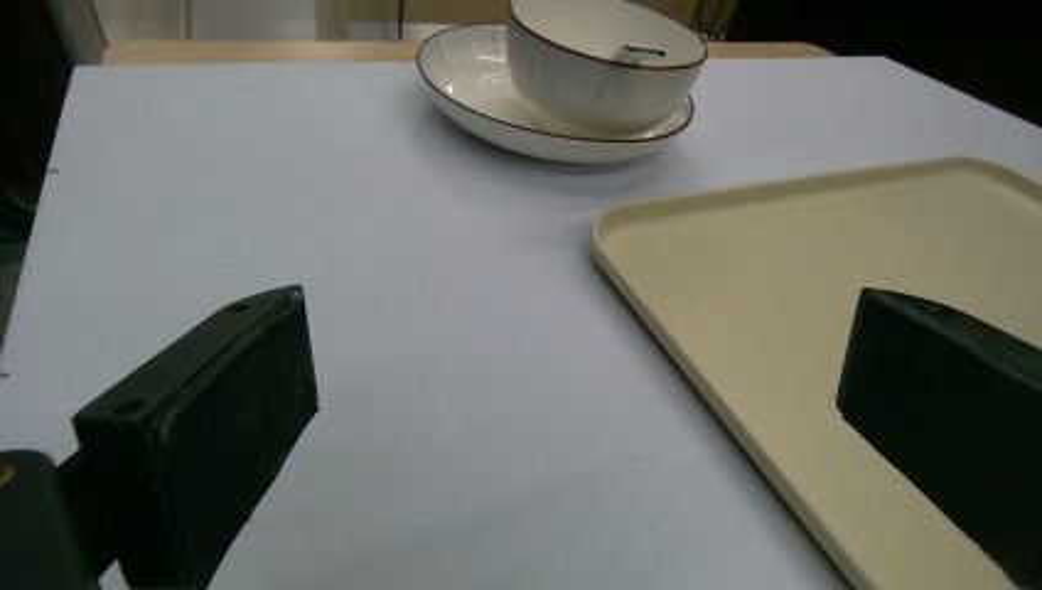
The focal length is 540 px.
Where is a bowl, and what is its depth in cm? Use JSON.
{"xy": [603, 65], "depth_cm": 26.2}
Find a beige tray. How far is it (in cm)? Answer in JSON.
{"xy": [740, 266], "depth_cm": 27.2}
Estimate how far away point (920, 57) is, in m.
1.109
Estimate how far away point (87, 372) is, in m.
0.180
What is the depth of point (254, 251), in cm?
23.3
